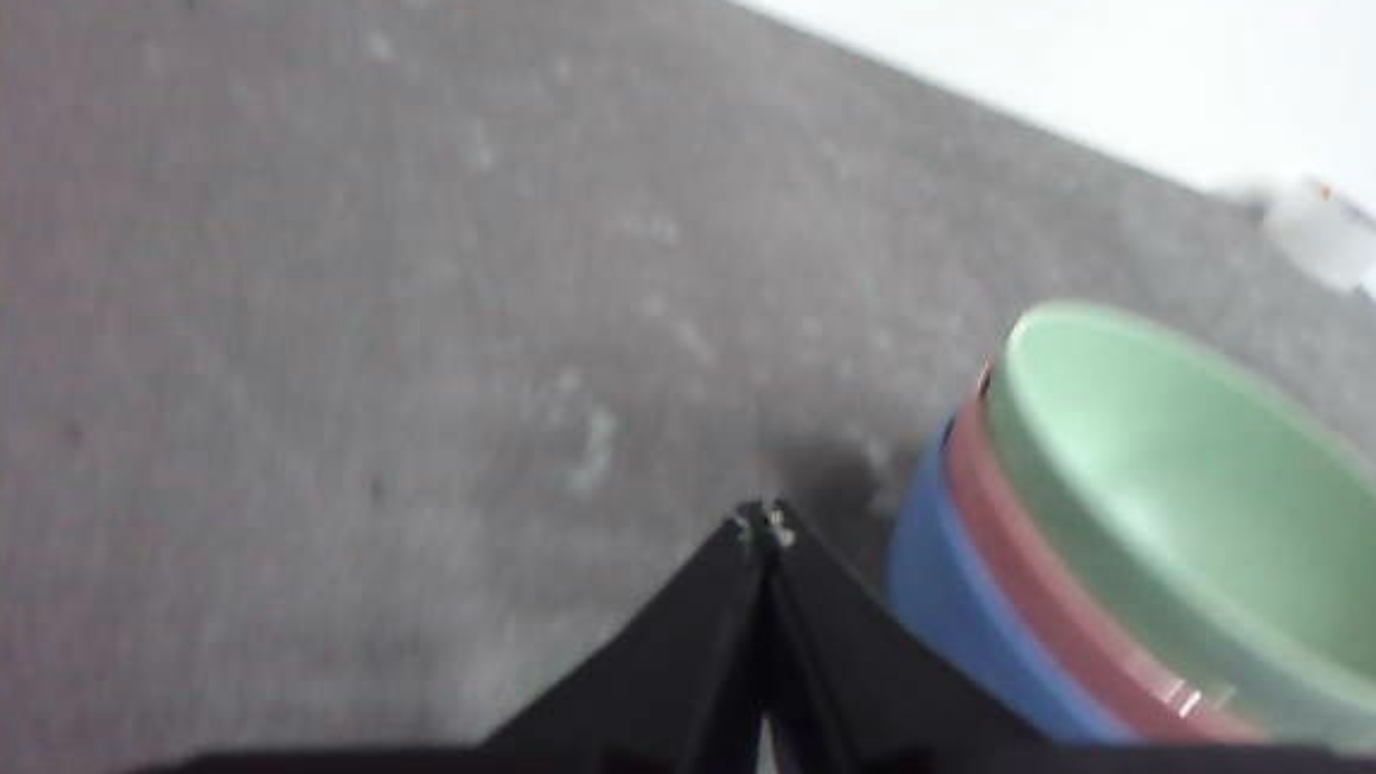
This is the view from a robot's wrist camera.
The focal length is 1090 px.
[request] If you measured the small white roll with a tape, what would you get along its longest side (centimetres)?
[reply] 11.9
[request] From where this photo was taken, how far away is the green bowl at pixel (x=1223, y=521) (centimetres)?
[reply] 36.6
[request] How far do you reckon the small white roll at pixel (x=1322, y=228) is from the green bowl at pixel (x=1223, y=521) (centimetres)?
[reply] 80.1
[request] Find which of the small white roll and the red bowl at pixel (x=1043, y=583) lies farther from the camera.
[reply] small white roll
